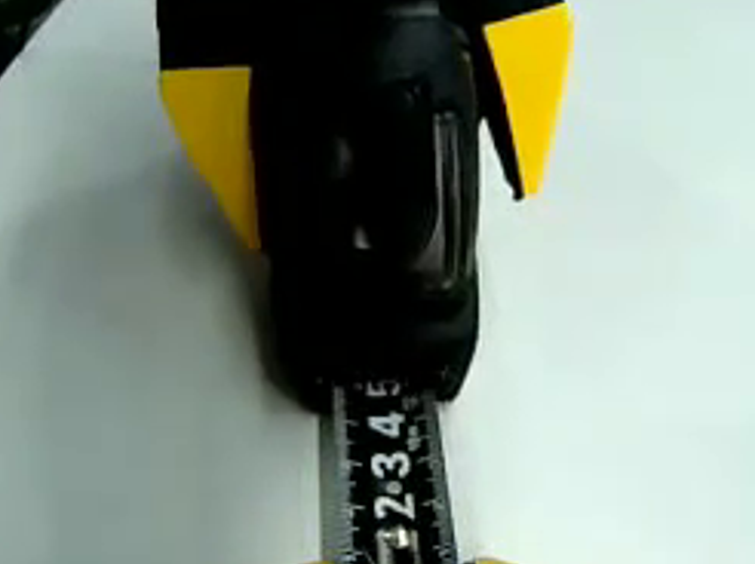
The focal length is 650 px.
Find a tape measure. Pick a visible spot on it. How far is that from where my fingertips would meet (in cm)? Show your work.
Where the fingertips would meet: pixel (421, 543), depth ≈ 12.5 cm
Tape measure: pixel (391, 544), depth ≈ 12.3 cm
Forward = object depth - fingertip depth = 12.3 - 12.5 = -0.2 cm
Right of the fingertips ≈ -0.6 cm
Down from the fingertips ≈ -0.1 cm
Distance = sqrt(forward^2 + right^2 + down^2) = sqrt((-0.2)^2 + (-0.6)^2 + (-0.1)^2) = 0.6 cm
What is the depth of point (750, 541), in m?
0.127
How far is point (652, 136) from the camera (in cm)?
23.5
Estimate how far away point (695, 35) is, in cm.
29.6
